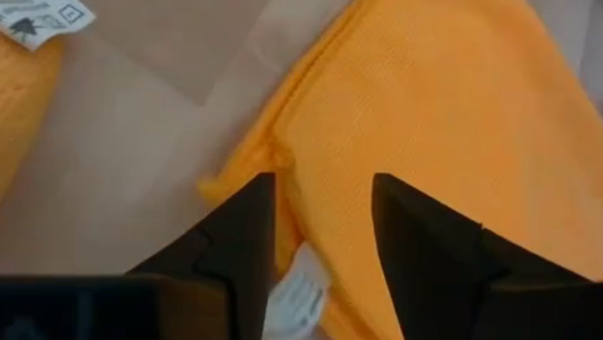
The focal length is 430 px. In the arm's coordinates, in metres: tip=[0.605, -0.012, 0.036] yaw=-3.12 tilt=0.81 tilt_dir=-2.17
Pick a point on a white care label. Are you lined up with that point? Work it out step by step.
White care label: pixel (296, 298)
Going straight down, the gripper lands at: (279, 206)
Offset right in the image ≈ 0.004 m
Offset up in the image ≈ -0.026 m
Image right, in the arm's axes = (cos(yaw), sin(yaw)) = (cos(-3.12), sin(-3.12)) = (-1.000, -0.022)
Image up, in the arm's axes = (-sin(yaw), cos(yaw)) = (0.022, -1.000)
Move = offset right * image right + offset up * image up = 0.004 * (-1.000, -0.022) + (-0.026) * (0.022, -1.000) = (-0.005, 0.026) m
New position = tip + move = (0.605, -0.012) + (-0.005, 0.026) = (0.600, 0.014) m
Distance to move = sqrt((-0.005)^2 + 0.026^2) = 0.026 m
Lined up (within 0.02 m)? 0.026 >= 0.02, so no
